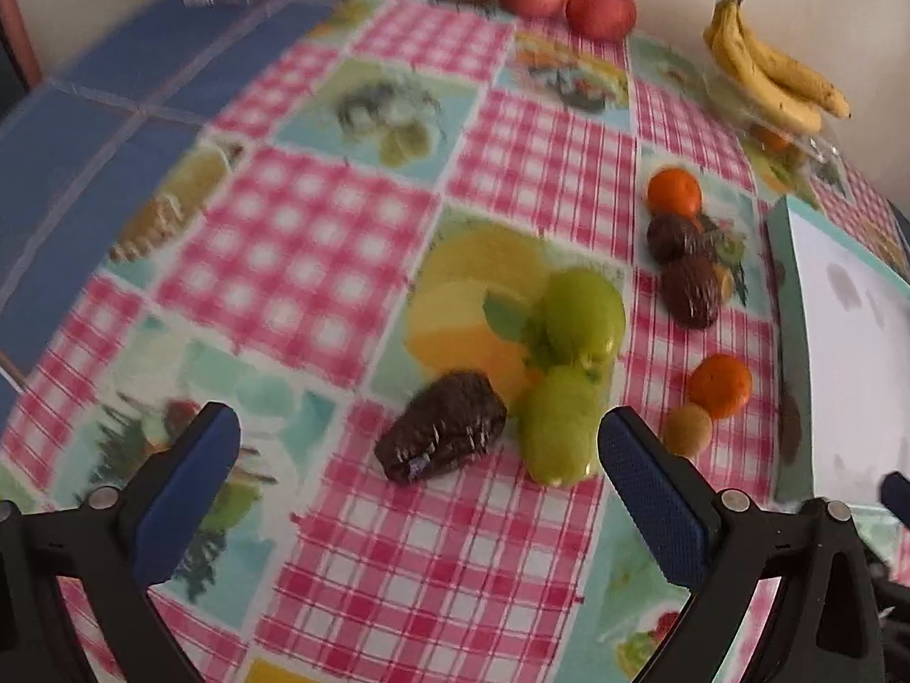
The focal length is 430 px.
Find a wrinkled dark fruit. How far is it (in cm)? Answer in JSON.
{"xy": [456, 417], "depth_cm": 15.9}
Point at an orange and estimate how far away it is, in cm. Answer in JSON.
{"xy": [718, 385], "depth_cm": 17.4}
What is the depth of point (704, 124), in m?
0.329
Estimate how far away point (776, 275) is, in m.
0.239
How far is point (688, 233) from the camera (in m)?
0.220
